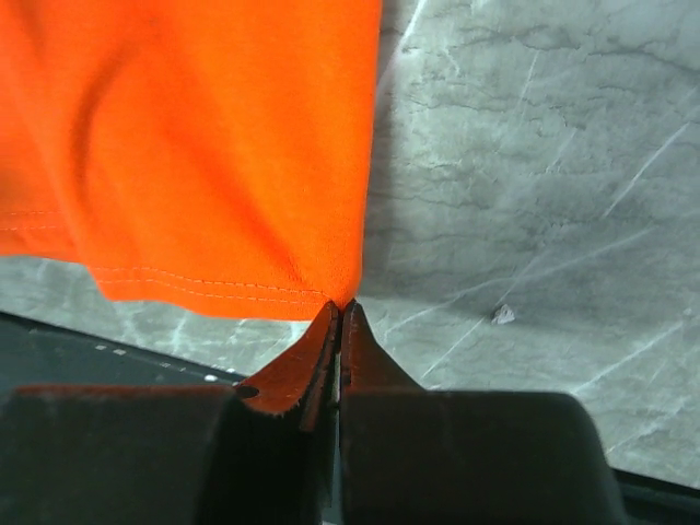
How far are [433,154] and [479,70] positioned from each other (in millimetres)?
27

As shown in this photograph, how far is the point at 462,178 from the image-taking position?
0.133 metres

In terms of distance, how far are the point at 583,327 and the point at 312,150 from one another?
0.372 ft

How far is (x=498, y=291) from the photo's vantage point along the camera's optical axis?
6.04 inches

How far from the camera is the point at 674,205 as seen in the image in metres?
0.123

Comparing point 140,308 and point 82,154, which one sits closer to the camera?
point 82,154

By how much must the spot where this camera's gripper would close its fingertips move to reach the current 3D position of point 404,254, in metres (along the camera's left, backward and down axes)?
(-0.021, -0.004, -0.021)

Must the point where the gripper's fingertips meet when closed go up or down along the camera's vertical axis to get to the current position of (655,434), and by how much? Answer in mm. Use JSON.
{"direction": "down", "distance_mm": 53}

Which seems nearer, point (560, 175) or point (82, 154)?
point (560, 175)

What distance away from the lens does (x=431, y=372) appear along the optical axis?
0.183m

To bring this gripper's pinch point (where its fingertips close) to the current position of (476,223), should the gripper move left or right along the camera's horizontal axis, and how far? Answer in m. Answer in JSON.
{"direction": "right", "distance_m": 0.044}

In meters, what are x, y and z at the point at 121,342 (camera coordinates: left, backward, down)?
(0.123, -0.223, 0.043)

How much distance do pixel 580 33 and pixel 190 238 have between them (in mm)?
137

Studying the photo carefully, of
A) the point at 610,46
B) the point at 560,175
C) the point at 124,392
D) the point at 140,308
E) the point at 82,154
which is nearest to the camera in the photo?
the point at 124,392

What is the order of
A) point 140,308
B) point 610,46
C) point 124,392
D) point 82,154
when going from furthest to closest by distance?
point 140,308, point 82,154, point 610,46, point 124,392

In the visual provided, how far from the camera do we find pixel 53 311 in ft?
0.724

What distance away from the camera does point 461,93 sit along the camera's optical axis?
4.70 inches

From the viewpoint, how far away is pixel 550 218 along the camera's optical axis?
134mm

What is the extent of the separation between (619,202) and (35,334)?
0.282 meters

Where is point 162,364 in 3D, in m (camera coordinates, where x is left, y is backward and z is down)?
(0.103, -0.224, 0.055)

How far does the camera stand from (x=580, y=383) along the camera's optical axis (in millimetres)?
168

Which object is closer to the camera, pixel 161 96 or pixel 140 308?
pixel 161 96

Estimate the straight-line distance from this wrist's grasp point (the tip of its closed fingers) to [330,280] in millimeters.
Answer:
13

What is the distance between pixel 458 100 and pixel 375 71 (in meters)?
0.025

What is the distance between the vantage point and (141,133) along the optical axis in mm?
142

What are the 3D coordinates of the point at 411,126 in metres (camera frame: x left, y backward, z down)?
(-0.016, -0.128, -0.040)
